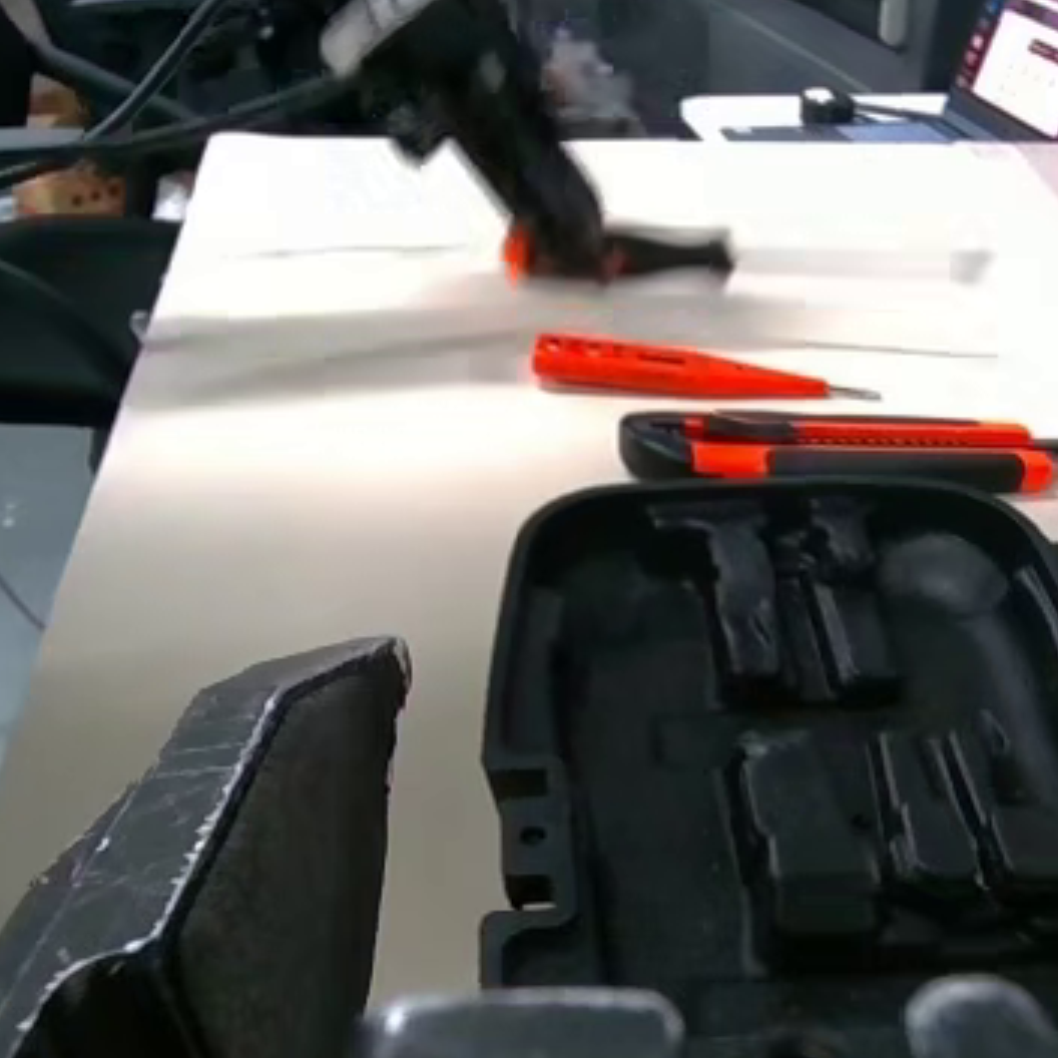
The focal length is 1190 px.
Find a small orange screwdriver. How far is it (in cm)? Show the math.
Location: (578, 362)
Edge pixels: (533, 357), (874, 391)
Span in the image = √((874 - 533)² + (391 - 357)²) = 343 px
Actual span ≈ 12.7 cm
Depth = focal length × actual span / span in the image = 1190 × 12.7 / 343 = 44.1 cm
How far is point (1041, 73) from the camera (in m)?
0.947
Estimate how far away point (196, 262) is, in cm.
48.2
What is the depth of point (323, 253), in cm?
49.7
